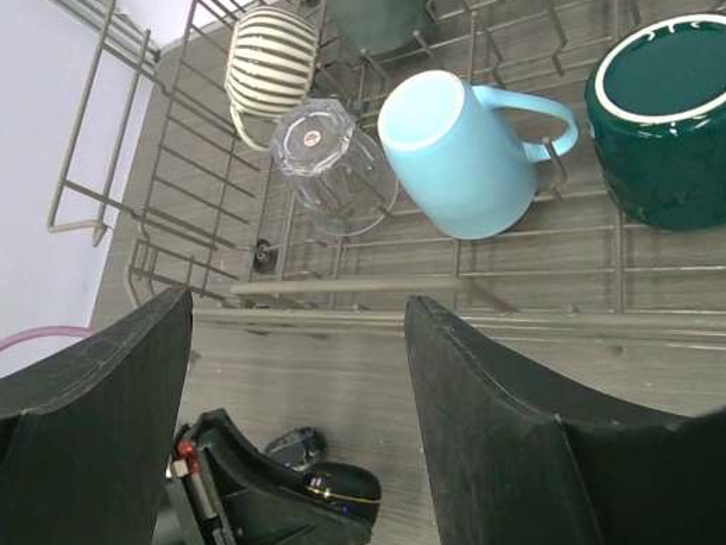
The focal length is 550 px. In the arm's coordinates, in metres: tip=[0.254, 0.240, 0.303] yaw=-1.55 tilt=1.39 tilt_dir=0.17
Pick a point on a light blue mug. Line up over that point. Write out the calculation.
Light blue mug: pixel (458, 157)
Where the gripper would land: (578, 431)
Offset right in the image ~ -0.004 m
Offset up in the image ~ 0.141 m
Image right, in the arm's axes = (cos(yaw), sin(yaw)) = (cos(-1.55), sin(-1.55)) = (0.021, -1.000)
Image up, in the arm's axes = (-sin(yaw), cos(yaw)) = (1.000, 0.021)
Move = offset right * image right + offset up * image up = -0.004 * (0.021, -1.000) + 0.141 * (1.000, 0.021) = (0.141, 0.007) m
Target = tip + move = (0.254, 0.240) + (0.141, 0.007) = (0.395, 0.247) m
Length of the move = sqrt(0.141**2 + 0.007**2) = 0.141 m
Lined up before moving (within 0.02 m)? 0.141 >= 0.02, so no
